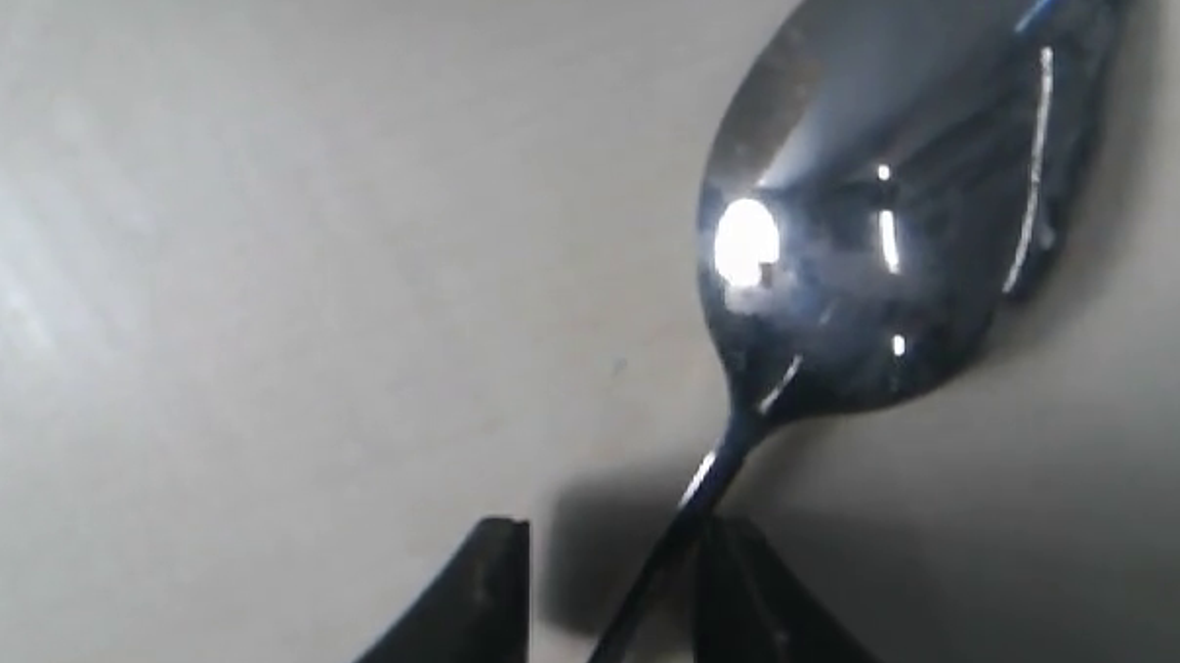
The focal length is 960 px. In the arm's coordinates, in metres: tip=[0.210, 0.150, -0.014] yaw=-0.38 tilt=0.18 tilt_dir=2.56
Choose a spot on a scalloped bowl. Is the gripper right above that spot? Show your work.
Scalloped bowl: pixel (897, 231)
Spot straight below the gripper: (624, 558)
Offset right in the image: about 0.029 m
Offset up in the image: about 0.045 m
Image right, in the arm's axes = (cos(yaw), sin(yaw)) = (cos(-0.38), sin(-0.38)) = (0.929, -0.371)
Image up, in the arm's axes = (-sin(yaw), cos(yaw)) = (0.371, 0.929)
Move = offset right * image right + offset up * image up = 0.029 * (0.929, -0.371) + 0.045 * (0.371, 0.929) = (0.044, 0.031) m
Target = tip + move = (0.210, 0.150) + (0.044, 0.031) = (0.254, 0.181) m
Length of the move = sqrt(0.044^2 + 0.031^2) = 0.054 m
Lined up (within 0.02 m)? 0.054 >= 0.02, so no
